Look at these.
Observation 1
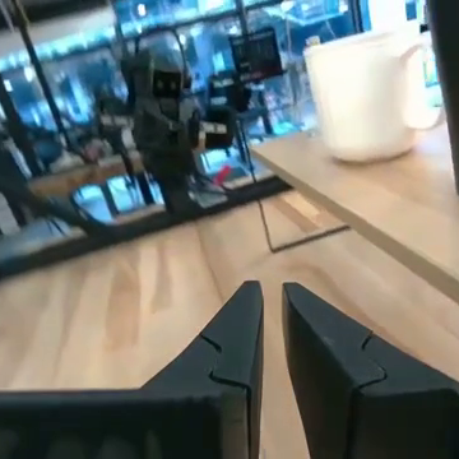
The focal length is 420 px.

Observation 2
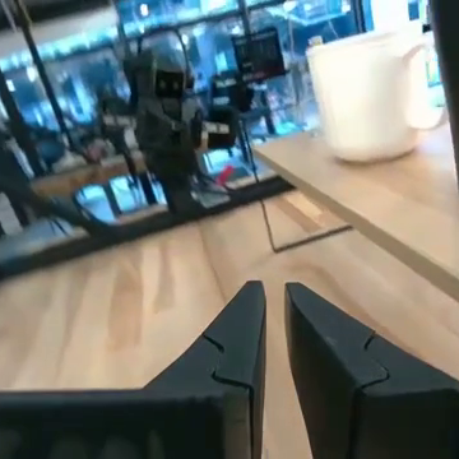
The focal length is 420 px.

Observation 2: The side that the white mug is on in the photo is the right.
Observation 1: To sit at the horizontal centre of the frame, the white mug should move left.
